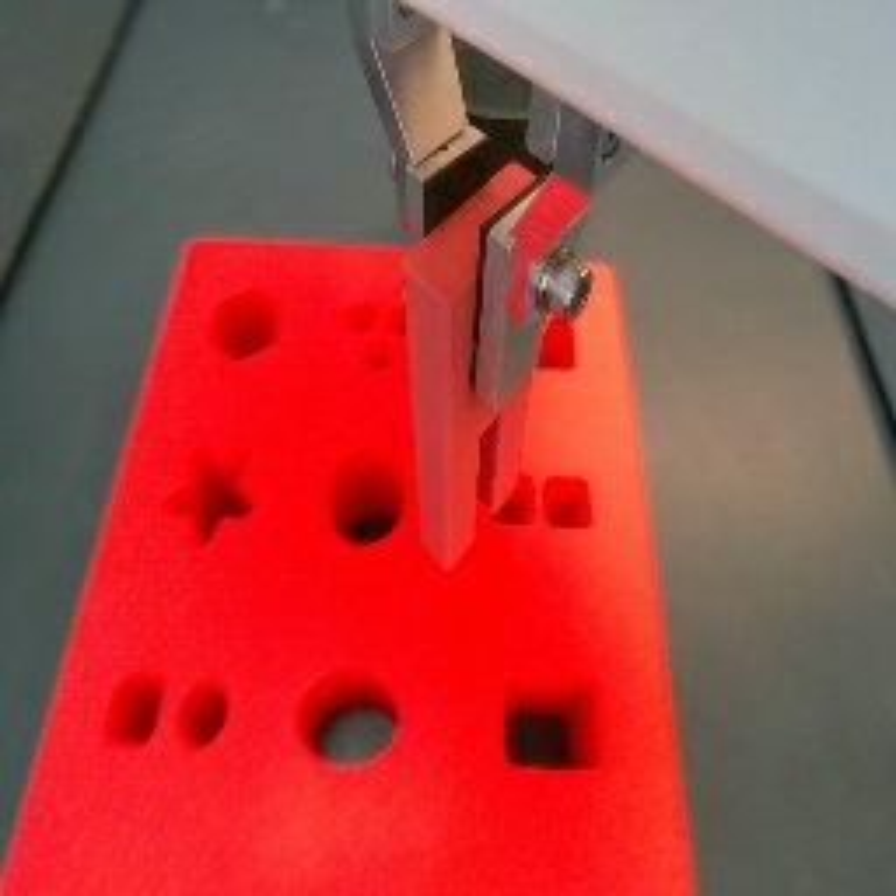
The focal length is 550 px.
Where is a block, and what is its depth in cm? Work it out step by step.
Location: (264, 586)
Opposite edges: (92, 568), (652, 568)
Size in the image = 652 - 92 = 560 px
Real size ≈ 22.9 cm
Depth = focal length · real size / size in the image = 550 · 22.9 / 560 = 22.5 cm
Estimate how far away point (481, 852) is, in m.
0.185
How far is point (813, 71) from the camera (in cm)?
5.8
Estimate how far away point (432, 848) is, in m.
0.185
